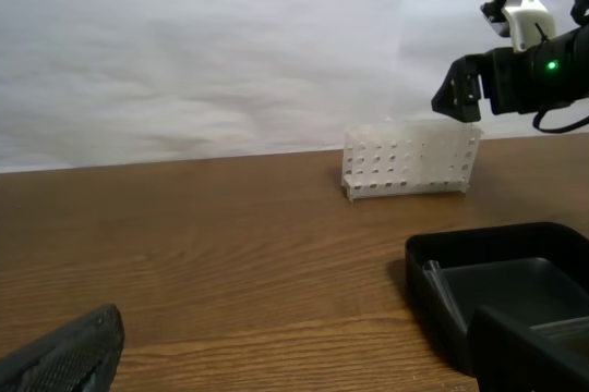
1. Operator check: the black tray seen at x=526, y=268 left or right of TCP? Reply in plain English.
Right, judging by the image.
2. How far away does the black tray sit from the point where this was shot in centimetres? Reply in plain English.
Estimated at 36.9 cm.
